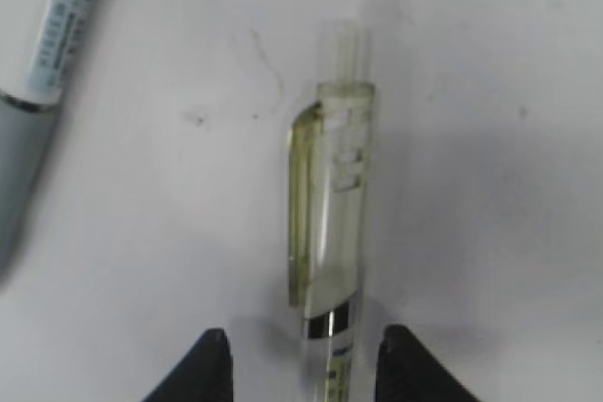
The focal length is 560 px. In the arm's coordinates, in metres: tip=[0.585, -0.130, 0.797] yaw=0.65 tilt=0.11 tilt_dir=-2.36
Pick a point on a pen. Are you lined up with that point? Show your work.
Pen: at (19, 119)
Spot straight below the gripper: (301, 343)
Offset right in the image: about -0.053 m
Offset up in the image: about 0.048 m
Image right, in the arm's axes = (cos(yaw), sin(yaw)) = (cos(0.65), sin(0.65)) = (0.796, 0.605)
Image up, in the arm's axes = (-sin(yaw), cos(yaw)) = (-0.605, 0.796)
Move = offset right * image right + offset up * image up = -0.053 * (0.796, 0.605) + 0.048 * (-0.605, 0.796) = (-0.071, 0.006) m
Goal = tip + move = (0.585, -0.130) + (-0.071, 0.006) = (0.514, -0.124) m
Distance to move = sqrt((-0.071)^2 + 0.006^2) = 0.071 m
Lined up (within 0.02 m)? 0.071 >= 0.02, so no
